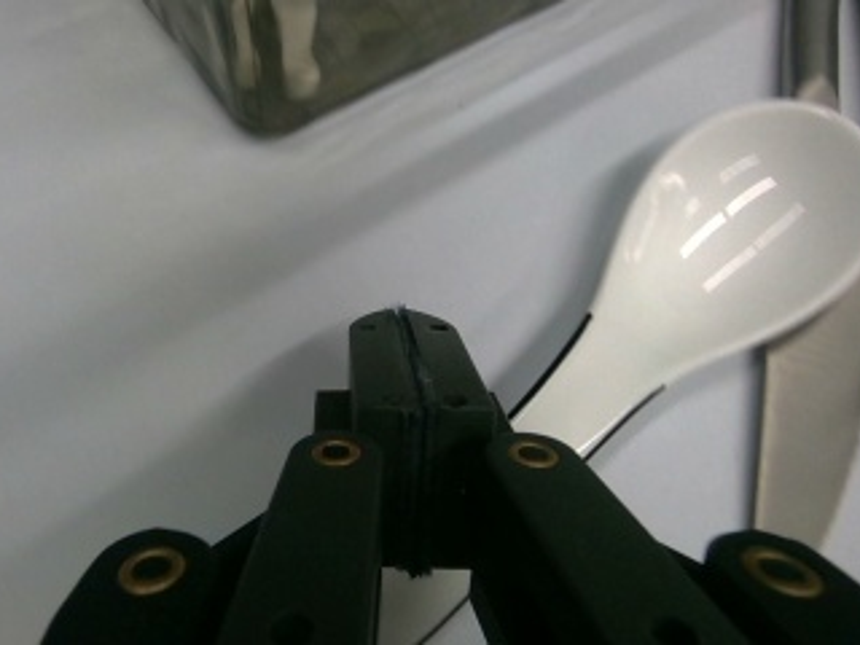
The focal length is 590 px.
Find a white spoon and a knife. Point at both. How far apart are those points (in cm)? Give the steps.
White spoon: at (743, 248), depth ≈ 11.6 cm
Knife: at (818, 358), depth ≈ 11.9 cm
Gap in the image plane ≈ 2.9 cm
Depth gap = 11.9 - 11.6 = 0.3 cm
Total distance = √(gap in the image plane² + depth gap²) = √(2.9² + 0.3²) = 2.9 cm
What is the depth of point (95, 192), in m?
0.132
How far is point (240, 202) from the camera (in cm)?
13.3
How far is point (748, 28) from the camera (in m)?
0.160
